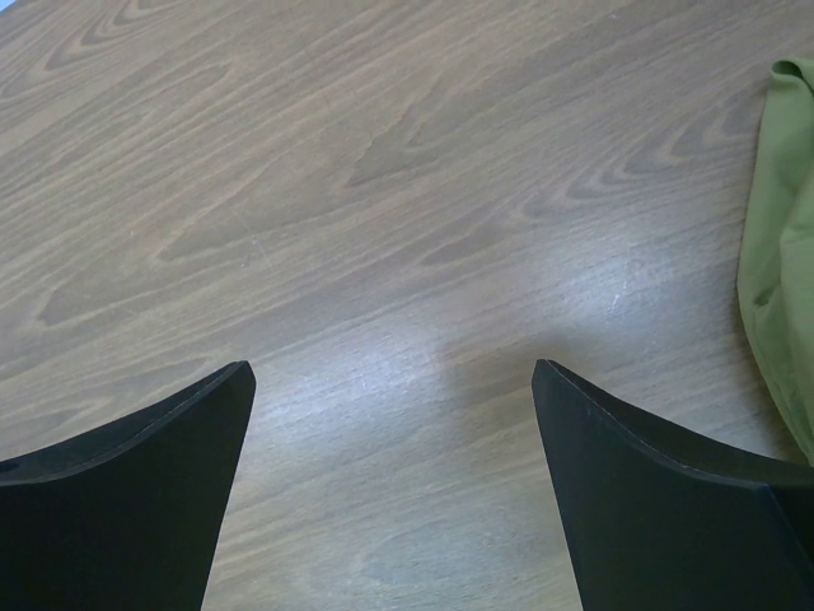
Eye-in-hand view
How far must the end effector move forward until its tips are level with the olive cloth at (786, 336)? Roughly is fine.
approx. 1 inch

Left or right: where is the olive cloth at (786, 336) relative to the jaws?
right

